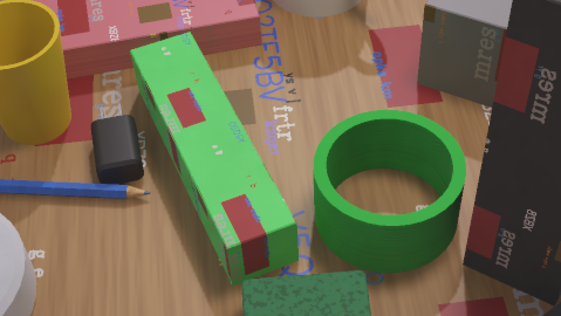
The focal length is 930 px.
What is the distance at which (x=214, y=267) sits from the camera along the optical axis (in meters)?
0.572

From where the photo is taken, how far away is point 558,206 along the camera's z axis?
0.482 m

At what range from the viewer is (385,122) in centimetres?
58.4

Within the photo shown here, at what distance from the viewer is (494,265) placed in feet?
1.793

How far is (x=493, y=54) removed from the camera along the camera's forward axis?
2.015 feet

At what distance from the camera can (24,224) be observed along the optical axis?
60.1 centimetres

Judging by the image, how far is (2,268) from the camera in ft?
1.760

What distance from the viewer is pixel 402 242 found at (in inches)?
21.27
